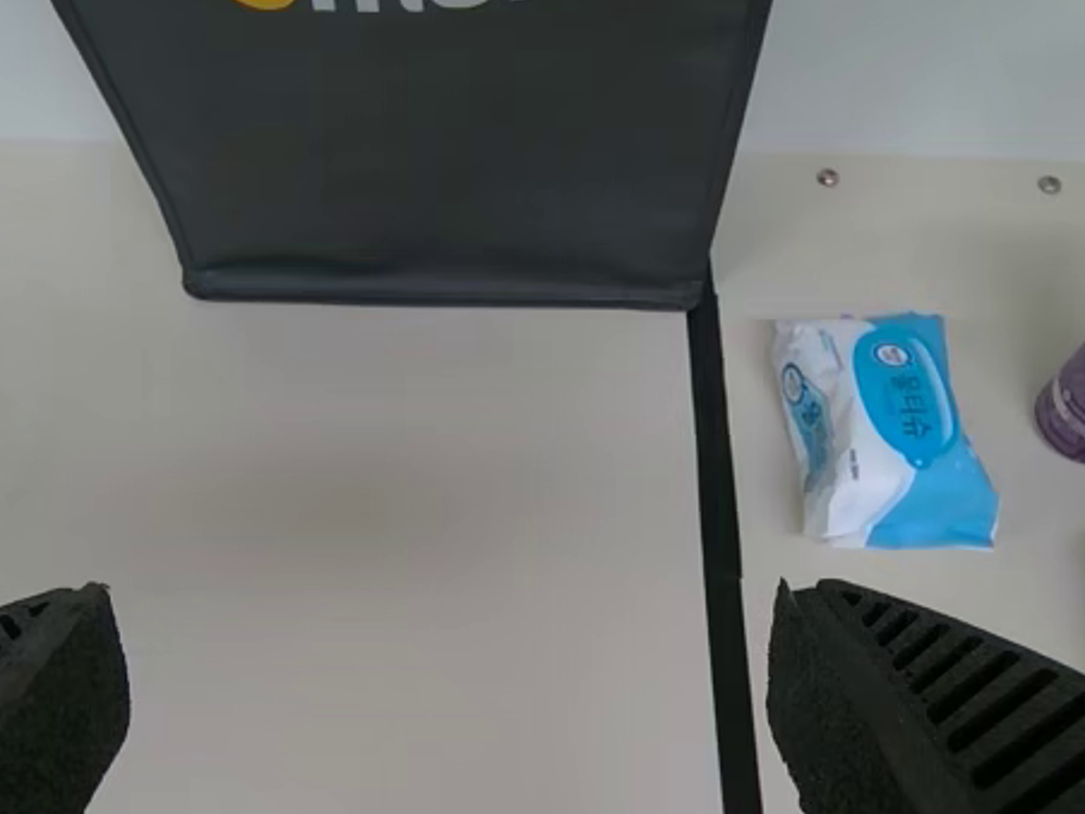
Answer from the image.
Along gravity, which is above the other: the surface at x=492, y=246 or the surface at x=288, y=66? surface at x=288, y=66
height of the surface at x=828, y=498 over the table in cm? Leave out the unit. 3.9
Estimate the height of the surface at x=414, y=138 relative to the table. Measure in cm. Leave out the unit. 11.0
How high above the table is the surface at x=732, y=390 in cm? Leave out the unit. 0.0
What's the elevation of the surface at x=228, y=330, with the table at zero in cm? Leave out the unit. 0.0
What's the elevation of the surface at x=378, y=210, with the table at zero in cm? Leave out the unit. 6.2
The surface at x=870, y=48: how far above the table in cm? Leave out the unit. 7.1
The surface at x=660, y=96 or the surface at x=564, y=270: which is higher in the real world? surface at x=660, y=96
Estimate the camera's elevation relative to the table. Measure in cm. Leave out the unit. 43.3
